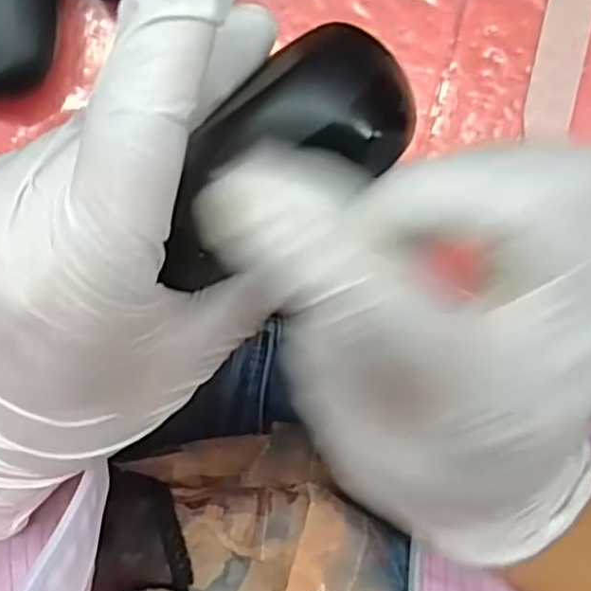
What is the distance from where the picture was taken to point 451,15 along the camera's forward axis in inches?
11.28

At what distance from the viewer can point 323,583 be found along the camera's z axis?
0.212 m

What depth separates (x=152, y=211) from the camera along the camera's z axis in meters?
0.131

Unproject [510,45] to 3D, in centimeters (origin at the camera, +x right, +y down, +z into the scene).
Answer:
(8.5, -10.0, 28.9)

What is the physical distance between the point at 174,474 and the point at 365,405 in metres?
0.151

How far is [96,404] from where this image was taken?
0.503 feet

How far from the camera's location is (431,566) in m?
0.237

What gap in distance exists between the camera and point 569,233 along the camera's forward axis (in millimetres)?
142

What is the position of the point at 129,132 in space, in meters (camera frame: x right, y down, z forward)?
(-0.031, -0.029, 0.122)

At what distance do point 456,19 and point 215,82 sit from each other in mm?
162

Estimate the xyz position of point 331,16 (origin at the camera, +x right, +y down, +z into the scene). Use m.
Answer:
(0.013, -0.113, 0.285)

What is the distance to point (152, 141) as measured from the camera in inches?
4.90

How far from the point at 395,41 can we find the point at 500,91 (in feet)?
0.156

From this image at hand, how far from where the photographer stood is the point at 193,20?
122 mm

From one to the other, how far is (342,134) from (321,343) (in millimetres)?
47

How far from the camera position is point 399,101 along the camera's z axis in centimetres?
16.1
